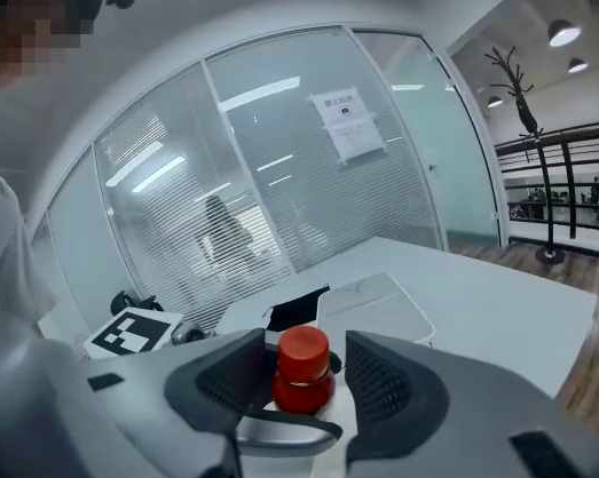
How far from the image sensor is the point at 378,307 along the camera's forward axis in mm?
305

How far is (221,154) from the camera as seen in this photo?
0.88m

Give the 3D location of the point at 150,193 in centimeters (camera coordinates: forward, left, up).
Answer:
(87.1, 91.6, 28.2)

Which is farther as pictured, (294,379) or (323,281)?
(323,281)

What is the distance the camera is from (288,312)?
0.59m

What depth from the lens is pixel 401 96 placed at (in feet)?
3.73

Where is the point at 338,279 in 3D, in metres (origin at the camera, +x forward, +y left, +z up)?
(0.688, -0.160, -0.168)

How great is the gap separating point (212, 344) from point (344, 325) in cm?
29.2

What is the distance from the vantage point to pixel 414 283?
1.398 feet

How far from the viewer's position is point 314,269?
3.079ft

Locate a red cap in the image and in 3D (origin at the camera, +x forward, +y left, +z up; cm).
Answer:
(305,348), at (8.0, -0.3, -5.7)

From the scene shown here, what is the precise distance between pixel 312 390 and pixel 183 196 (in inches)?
43.71

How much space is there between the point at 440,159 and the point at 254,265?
1.85 m

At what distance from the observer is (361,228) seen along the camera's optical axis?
0.98 meters

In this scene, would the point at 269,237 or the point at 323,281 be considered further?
the point at 269,237

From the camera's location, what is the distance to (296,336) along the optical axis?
88mm

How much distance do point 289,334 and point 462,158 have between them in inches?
70.60

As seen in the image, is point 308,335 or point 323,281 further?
point 323,281
